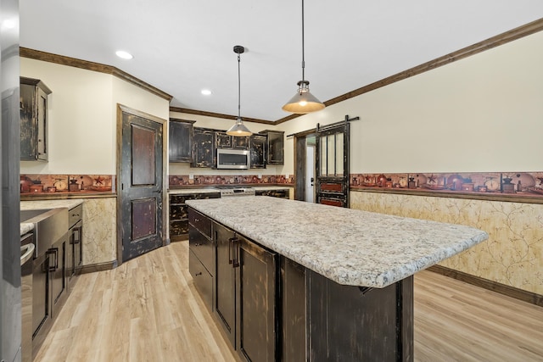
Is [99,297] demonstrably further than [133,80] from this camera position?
No

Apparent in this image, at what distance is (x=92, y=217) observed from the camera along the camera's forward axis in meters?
2.81

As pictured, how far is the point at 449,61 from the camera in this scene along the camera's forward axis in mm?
2639

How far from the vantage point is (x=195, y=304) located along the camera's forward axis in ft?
6.93

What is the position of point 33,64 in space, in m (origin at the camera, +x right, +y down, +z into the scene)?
(-2.55, -1.24, 2.54)

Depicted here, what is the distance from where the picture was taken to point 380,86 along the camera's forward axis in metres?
3.36

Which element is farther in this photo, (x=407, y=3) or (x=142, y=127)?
(x=142, y=127)

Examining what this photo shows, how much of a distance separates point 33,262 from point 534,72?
4070 mm

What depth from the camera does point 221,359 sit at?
1.49 metres

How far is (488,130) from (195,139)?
4296mm

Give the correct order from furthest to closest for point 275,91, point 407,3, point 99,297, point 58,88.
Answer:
1. point 275,91
2. point 58,88
3. point 99,297
4. point 407,3

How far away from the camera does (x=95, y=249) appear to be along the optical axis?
2.82m

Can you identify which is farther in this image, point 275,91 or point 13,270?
point 275,91

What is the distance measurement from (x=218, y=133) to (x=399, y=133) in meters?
3.29

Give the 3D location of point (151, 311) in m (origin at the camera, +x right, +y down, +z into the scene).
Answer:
(-1.01, 1.10, 2.00)

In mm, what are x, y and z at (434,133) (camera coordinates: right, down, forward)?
(1930, -562, 2799)

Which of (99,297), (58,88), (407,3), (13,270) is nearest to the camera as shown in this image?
(13,270)

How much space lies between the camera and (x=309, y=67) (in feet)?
9.73

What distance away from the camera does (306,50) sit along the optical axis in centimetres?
256

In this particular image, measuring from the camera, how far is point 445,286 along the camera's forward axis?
2434 millimetres

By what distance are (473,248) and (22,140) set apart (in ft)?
15.0

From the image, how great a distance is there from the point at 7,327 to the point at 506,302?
10.6ft

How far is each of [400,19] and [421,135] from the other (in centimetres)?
143
